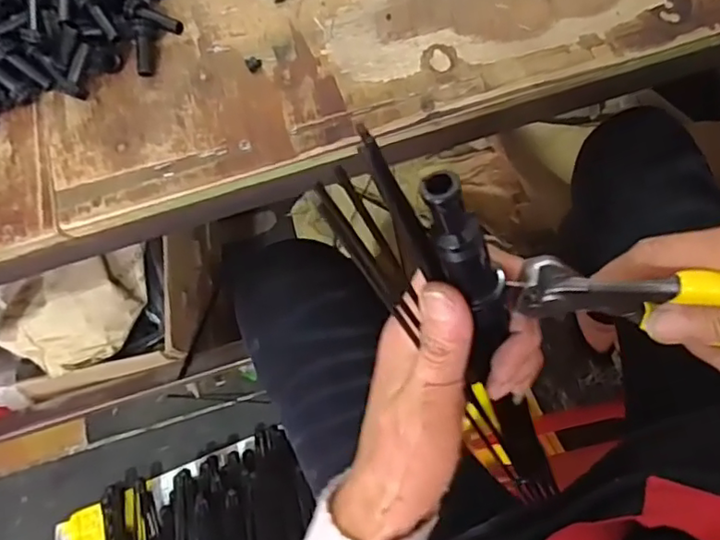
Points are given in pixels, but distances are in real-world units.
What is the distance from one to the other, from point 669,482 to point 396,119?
1.085ft

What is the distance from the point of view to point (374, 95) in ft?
1.368

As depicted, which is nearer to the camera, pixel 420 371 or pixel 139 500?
pixel 420 371

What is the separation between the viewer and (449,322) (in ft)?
0.730

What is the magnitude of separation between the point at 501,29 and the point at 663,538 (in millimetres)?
366

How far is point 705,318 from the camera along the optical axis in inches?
8.49

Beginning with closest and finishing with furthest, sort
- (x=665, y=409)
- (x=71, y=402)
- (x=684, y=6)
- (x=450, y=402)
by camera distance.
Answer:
(x=450, y=402) → (x=684, y=6) → (x=665, y=409) → (x=71, y=402)

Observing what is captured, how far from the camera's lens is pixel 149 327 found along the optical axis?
102.5cm

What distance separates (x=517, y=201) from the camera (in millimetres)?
1017

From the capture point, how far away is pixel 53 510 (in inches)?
44.83

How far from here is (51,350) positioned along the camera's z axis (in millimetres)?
937

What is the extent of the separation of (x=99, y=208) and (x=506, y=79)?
288 millimetres

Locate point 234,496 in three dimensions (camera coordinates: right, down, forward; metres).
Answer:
(-0.185, 0.354, 0.996)

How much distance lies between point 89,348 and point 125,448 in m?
0.303

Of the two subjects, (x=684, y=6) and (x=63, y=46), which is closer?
(x=684, y=6)

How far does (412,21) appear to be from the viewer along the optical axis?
42.5cm

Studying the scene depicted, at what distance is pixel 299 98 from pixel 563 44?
7.38 inches

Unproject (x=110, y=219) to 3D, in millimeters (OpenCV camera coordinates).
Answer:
(-162, -35, 441)

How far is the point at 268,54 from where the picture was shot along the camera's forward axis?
0.441m

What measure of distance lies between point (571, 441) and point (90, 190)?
0.827 meters

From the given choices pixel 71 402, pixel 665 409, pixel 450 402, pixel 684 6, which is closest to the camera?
pixel 450 402

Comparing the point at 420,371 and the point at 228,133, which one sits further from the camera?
the point at 228,133

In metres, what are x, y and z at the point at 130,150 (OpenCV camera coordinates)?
(-0.150, -0.082, 0.443)
